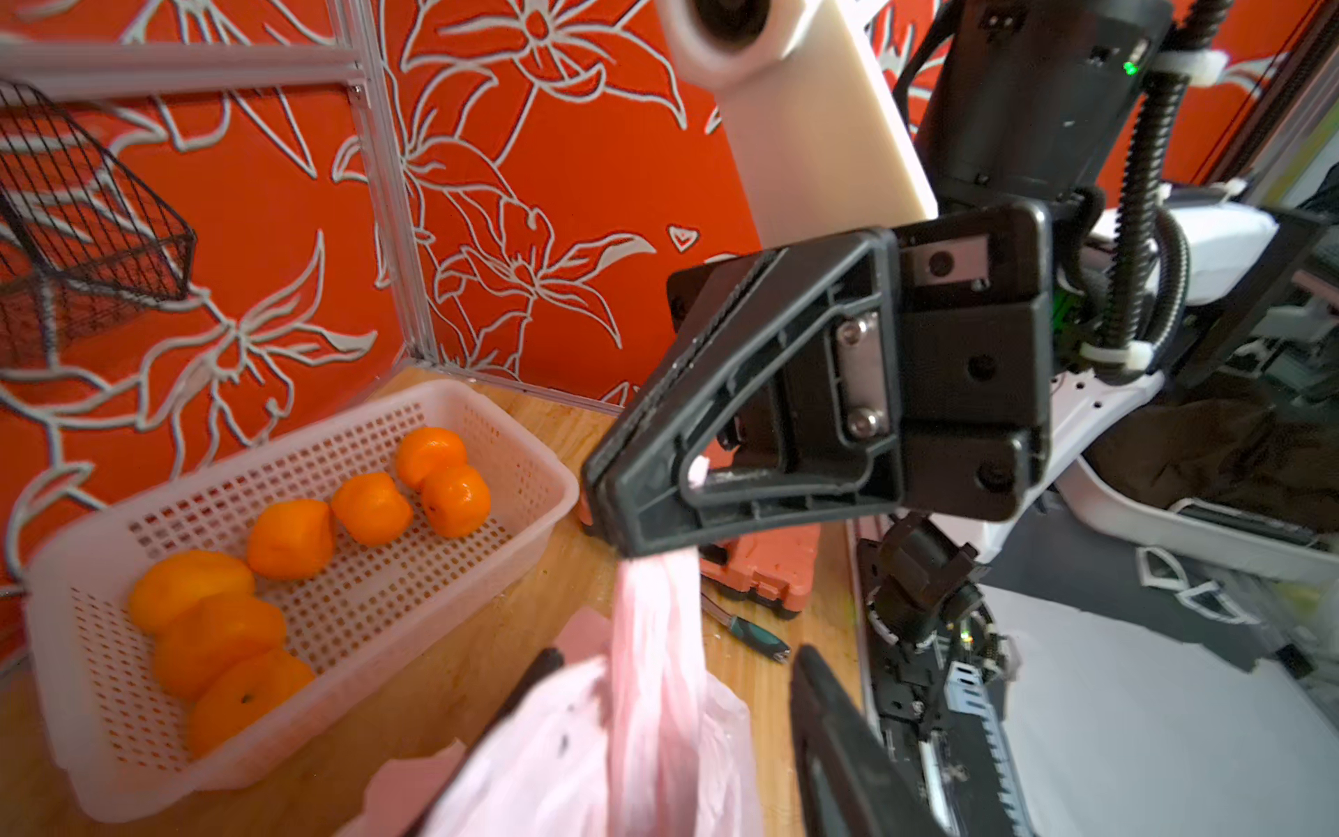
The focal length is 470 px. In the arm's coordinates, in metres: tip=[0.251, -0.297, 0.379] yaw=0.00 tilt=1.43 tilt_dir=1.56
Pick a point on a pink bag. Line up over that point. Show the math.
Pink bag: at (651, 652)
Spot straight below the gripper: (677, 669)
Error right in the picture ~ -0.005 m
Error up in the picture ~ -0.001 m
Picture right, in the arm's axes = (cos(yaw), sin(yaw)) = (cos(0.00), sin(0.00)) = (1.000, 0.000)
Picture up, in the arm's axes = (-sin(yaw), cos(yaw)) = (0.000, 1.000)
Move = error right * picture right + error up * picture up = -0.005 * (1.000, 0.000) + (-0.001) * (0.000, 1.000) = (-0.005, -0.001) m
Goal = tip + move = (0.251, -0.297) + (-0.005, -0.001) = (0.246, -0.298) m
Distance to move = sqrt((-0.005)**2 + (-0.001)**2) = 0.005 m
Lined up before moving (within 0.02 m)? 0.005 < 0.02, so yes
